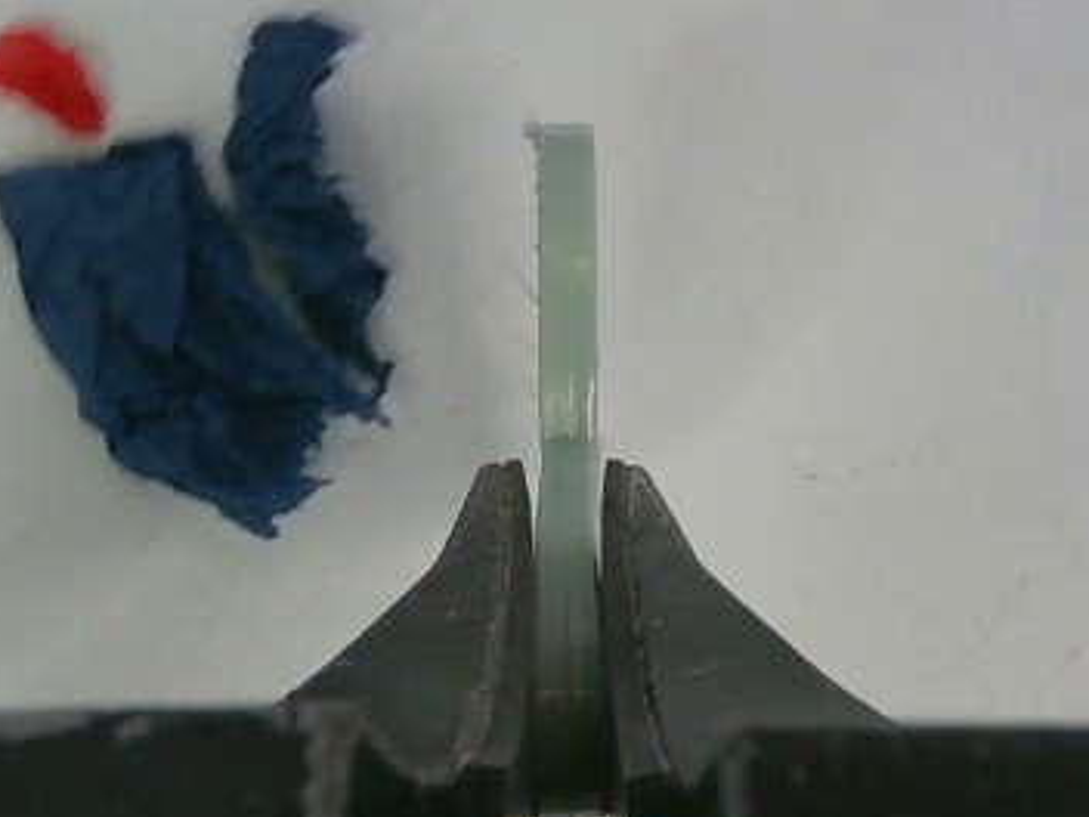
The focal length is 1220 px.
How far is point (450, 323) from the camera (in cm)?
36.5
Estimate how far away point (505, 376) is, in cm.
37.0
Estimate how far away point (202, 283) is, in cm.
32.9
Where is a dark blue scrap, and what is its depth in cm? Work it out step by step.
Position in the image: (298, 211)
Opposite edges: (274, 20), (325, 347)
Span in pixels = sqrt((325 - 274)^2 + (347 - 20)^2) = 331 px
Physical span: about 9.3 cm
Distance from the camera = focal length * physical span / span in pixels = 1220 * 9.3 / 331 = 34.3 cm
